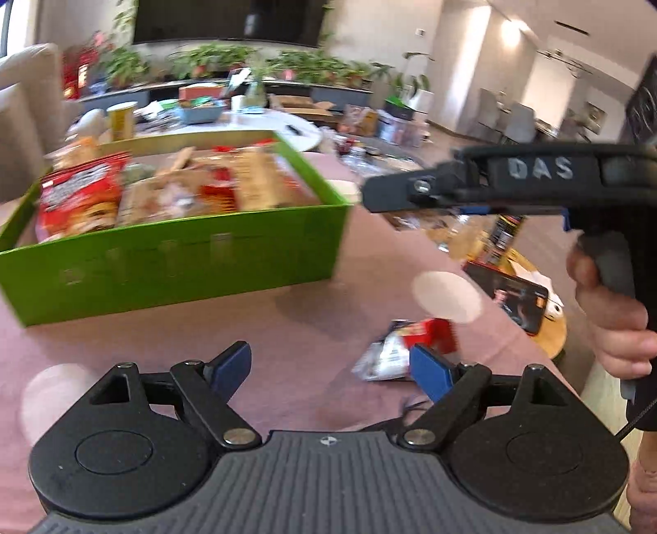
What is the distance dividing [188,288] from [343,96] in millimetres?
2658

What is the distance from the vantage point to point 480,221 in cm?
44.2

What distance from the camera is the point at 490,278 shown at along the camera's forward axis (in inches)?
14.90

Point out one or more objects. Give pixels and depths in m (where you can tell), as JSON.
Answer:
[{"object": "phone", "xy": [509, 298], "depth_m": 0.368}, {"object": "round wooden side table", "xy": [552, 329], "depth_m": 0.393}, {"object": "loose snack packet", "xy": [404, 345]}]

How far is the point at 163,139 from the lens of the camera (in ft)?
0.927

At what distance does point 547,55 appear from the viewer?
293.4cm

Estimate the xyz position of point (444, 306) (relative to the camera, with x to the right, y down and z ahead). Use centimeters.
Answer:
(9.8, 2.6, 24.6)

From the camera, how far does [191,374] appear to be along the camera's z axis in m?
0.091

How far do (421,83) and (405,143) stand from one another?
0.860 m

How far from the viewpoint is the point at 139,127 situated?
29.19 inches

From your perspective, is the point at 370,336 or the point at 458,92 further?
the point at 458,92

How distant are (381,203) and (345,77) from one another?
2.732 m

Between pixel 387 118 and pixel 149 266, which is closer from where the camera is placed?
pixel 149 266

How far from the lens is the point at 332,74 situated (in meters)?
2.199

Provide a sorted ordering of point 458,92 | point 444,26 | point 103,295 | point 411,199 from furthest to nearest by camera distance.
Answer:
1. point 458,92
2. point 444,26
3. point 103,295
4. point 411,199

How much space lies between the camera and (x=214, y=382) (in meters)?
0.100

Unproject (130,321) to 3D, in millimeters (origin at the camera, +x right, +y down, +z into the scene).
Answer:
(-134, 31, 178)

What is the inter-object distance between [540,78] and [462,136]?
78.69 inches
